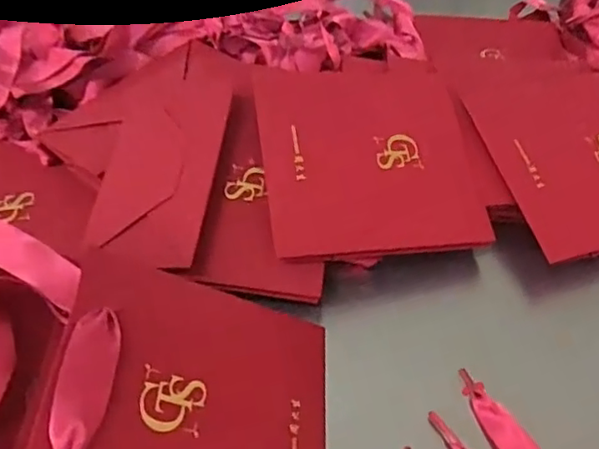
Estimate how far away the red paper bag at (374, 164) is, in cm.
40.2
